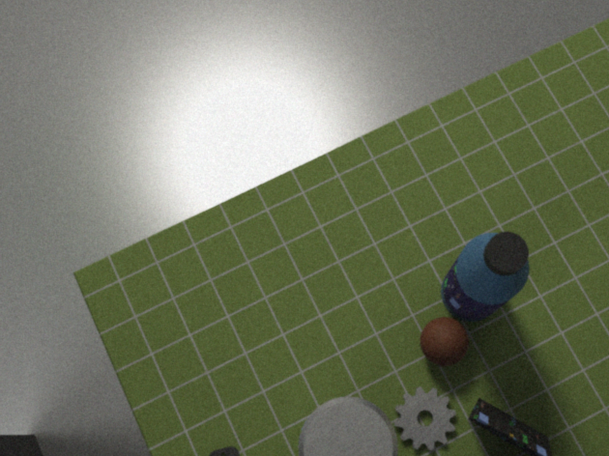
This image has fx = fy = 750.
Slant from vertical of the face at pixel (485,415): 23°
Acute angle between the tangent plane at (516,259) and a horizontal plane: 0°
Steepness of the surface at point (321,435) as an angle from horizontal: 0°
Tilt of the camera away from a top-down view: 15°
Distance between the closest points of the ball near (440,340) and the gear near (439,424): 2.1cm
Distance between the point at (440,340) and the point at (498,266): 13.1cm
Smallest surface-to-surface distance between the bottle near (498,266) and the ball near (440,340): 0.7cm
